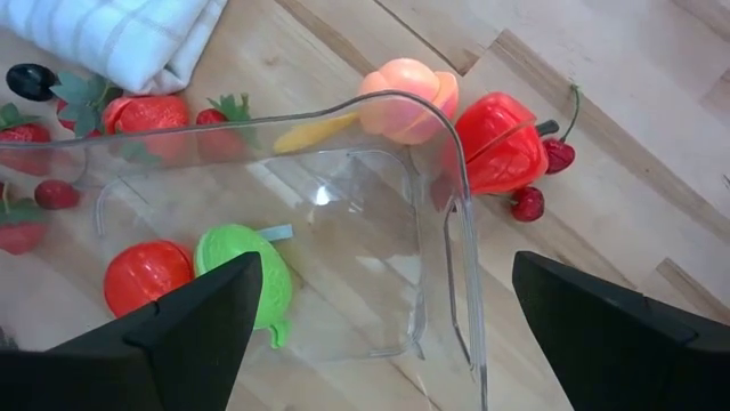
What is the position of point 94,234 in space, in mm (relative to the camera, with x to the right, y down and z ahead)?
(-196, 23, 268)

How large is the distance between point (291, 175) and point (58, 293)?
0.195 metres

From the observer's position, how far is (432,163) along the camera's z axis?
0.255 meters

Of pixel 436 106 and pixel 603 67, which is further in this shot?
pixel 603 67

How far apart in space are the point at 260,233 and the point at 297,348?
8.7cm

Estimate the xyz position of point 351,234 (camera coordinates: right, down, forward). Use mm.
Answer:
(-8, 22, 260)

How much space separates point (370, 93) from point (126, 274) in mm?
179

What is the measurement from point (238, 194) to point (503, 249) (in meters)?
0.188

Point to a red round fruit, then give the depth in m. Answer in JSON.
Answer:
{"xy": [149, 274], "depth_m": 0.220}

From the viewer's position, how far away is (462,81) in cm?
25.2

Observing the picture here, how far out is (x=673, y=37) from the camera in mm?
244

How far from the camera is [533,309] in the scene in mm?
98

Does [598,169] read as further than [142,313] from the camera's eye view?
Yes

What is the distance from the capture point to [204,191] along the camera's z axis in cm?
26.3

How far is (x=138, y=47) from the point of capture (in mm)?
223

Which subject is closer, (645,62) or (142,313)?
(142,313)

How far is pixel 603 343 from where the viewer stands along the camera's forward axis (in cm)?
7.5

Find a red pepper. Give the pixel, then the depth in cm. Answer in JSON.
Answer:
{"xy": [495, 144], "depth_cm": 20.5}

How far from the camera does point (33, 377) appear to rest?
0.127ft

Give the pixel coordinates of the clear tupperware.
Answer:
(457, 171)
